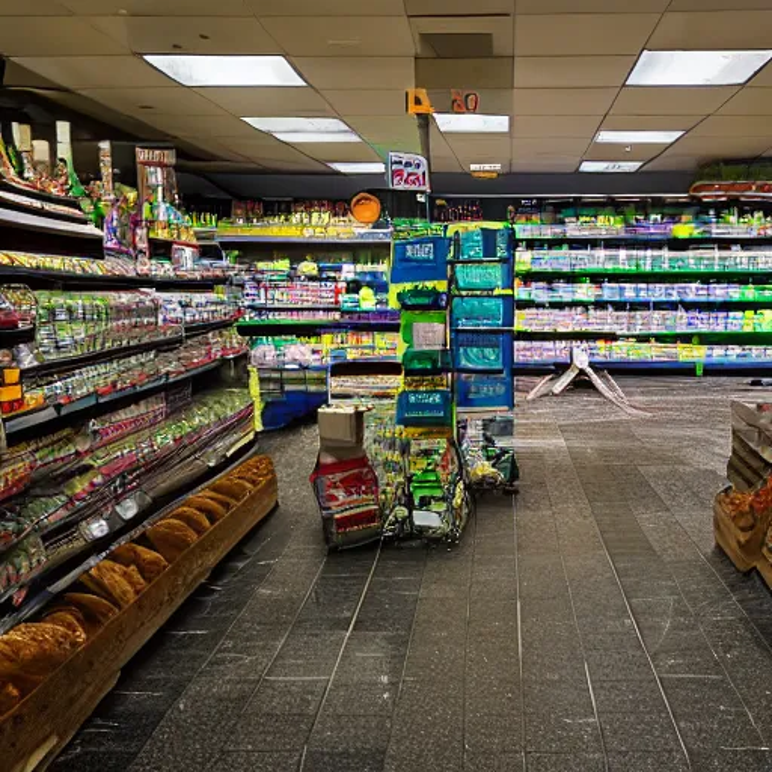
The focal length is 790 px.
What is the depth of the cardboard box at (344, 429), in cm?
435.5
